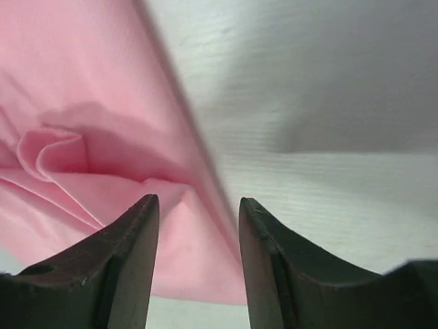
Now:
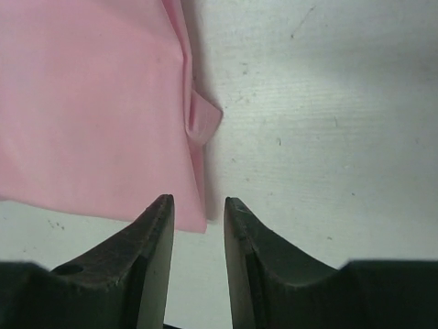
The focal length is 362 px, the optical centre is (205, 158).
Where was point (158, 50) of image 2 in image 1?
hidden
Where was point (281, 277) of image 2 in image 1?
on the gripper
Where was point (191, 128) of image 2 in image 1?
hidden
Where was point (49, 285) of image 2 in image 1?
on the gripper
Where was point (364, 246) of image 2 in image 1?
out of view
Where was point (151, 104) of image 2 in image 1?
hidden
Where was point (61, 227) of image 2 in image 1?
hidden
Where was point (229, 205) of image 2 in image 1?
on the gripper
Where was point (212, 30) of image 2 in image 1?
hidden
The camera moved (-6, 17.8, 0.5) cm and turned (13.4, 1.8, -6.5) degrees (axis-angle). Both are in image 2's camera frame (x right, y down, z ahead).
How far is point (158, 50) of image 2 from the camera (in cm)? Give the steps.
In image 1: hidden, so can't triangulate
Depth ≈ 23.9 cm
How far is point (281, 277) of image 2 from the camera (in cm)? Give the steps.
In image 1: it moves with the camera, so can't triangulate
Depth ≈ 6.7 cm
